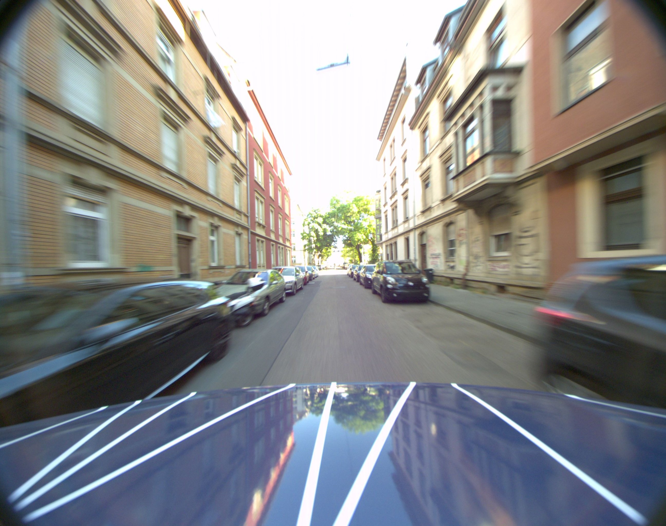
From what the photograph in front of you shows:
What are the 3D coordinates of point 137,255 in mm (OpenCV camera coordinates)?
(-5937, -309, 7053)

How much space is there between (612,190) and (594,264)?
5.98ft

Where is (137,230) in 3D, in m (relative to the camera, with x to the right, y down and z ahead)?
(-5.96, -1.07, 7.06)

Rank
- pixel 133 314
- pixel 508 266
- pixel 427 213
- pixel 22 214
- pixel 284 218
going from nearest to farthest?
pixel 133 314
pixel 22 214
pixel 508 266
pixel 427 213
pixel 284 218

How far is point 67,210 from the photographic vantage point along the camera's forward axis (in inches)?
216

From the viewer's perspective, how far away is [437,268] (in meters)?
13.8

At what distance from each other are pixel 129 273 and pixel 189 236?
11.4 feet

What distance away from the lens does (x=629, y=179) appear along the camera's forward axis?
16.4ft

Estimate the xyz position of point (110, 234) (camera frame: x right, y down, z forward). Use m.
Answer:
(-5.97, -0.82, 6.23)

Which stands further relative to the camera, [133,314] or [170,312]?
[133,314]

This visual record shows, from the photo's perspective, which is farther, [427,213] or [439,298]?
[427,213]

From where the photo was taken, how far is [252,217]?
56.2ft

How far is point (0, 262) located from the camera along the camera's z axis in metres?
4.09

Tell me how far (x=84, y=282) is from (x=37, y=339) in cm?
374

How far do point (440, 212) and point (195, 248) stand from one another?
1265cm

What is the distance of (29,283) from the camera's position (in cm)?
452

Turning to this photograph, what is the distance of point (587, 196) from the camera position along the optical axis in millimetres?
5584

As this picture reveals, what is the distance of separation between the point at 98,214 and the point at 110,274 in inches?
63.9

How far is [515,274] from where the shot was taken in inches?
306

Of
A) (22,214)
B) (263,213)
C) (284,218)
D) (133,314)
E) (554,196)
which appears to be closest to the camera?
(133,314)

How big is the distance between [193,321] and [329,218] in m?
57.7

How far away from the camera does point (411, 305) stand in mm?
9042
